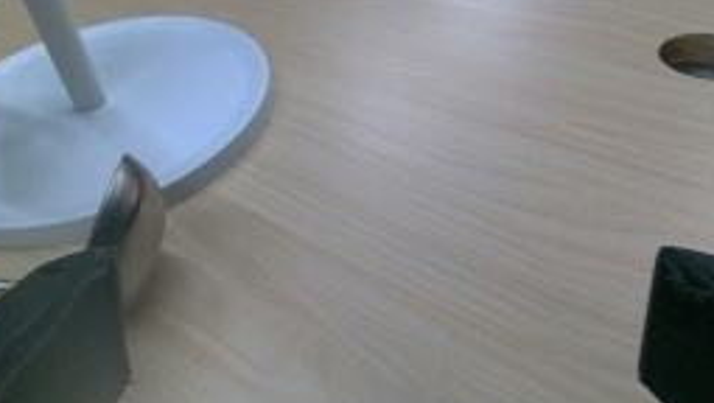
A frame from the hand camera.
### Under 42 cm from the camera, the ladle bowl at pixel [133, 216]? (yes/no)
yes

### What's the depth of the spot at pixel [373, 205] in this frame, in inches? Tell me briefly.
From where the picture was taken, the spot at pixel [373, 205] is about 10.6 in away.

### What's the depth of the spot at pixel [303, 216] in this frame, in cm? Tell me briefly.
From where the picture was taken, the spot at pixel [303, 216] is about 26.7 cm away.

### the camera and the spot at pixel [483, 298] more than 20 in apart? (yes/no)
no

